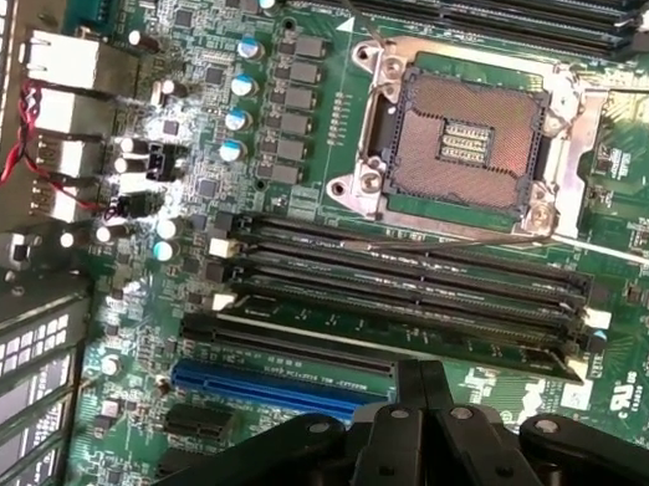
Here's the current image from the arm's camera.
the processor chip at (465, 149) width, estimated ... 2.3 in
